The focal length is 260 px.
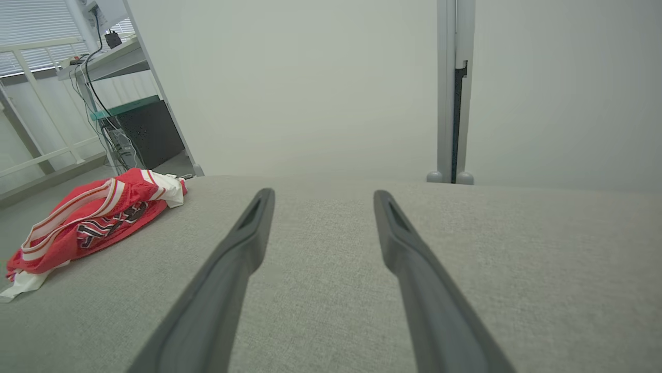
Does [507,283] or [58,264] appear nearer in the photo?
[507,283]

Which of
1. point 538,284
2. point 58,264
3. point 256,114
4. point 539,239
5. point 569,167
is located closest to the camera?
point 538,284

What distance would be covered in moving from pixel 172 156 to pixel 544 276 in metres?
2.444

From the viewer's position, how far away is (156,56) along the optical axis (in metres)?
0.891

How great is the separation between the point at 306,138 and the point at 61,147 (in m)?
2.980

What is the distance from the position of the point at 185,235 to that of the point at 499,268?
1.261ft

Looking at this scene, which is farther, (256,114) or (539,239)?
(256,114)

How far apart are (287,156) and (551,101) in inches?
27.27

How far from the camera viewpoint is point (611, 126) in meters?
0.452

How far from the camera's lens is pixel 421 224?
11.47 inches

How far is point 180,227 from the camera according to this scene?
388 millimetres

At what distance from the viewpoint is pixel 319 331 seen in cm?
19.8

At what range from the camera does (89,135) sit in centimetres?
248.6

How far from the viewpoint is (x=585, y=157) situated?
0.495 m

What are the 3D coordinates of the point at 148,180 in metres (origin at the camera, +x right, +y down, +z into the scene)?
(-0.305, -0.005, 0.422)

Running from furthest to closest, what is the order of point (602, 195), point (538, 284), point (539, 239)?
point (602, 195)
point (539, 239)
point (538, 284)

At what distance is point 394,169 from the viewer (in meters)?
0.703

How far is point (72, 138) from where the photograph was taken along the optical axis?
238.3 centimetres

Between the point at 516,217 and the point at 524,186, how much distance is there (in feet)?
1.259

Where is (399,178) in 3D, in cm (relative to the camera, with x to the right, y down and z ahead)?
(19.5, -1.4, 71.2)

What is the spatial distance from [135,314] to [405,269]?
0.300 meters

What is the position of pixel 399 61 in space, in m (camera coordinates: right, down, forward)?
(0.158, -0.275, 0.568)

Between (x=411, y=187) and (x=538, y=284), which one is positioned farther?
(x=411, y=187)
